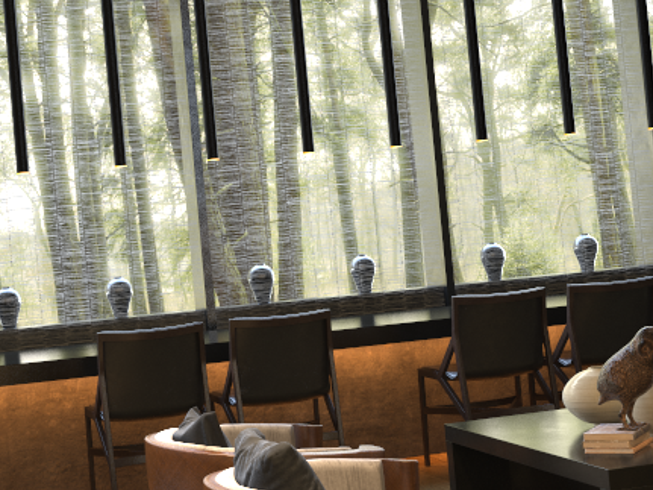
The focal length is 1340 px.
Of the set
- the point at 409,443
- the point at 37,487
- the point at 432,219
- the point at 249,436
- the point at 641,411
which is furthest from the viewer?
the point at 432,219

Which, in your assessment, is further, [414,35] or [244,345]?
[414,35]

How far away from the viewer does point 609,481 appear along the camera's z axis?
3211 millimetres

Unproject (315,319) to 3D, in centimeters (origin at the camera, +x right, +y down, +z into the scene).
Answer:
(-5, 32, 589)

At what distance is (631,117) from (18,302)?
403 cm

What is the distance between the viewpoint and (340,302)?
809 cm

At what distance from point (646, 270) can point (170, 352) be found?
4.01 metres

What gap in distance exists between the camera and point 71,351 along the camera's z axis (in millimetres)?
6553

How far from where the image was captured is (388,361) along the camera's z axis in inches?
269

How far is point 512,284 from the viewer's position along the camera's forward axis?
8418 millimetres

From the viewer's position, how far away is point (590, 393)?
3806 mm

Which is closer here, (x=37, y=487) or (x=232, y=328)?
(x=232, y=328)

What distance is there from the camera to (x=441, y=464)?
656 centimetres

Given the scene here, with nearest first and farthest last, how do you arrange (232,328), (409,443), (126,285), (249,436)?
(249,436)
(232,328)
(409,443)
(126,285)

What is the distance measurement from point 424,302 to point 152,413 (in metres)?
2.86

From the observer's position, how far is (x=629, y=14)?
879 cm

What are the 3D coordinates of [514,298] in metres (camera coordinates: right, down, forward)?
(0.85, 0.24, 6.14)

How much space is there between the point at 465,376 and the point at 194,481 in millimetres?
2786

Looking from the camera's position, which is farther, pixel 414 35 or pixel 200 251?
pixel 414 35

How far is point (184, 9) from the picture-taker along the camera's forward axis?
7.80 m

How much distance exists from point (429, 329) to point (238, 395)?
46.1 inches

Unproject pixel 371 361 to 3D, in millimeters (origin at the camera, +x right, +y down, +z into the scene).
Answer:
(227, 588, 6815)

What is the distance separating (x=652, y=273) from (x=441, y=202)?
1.52m
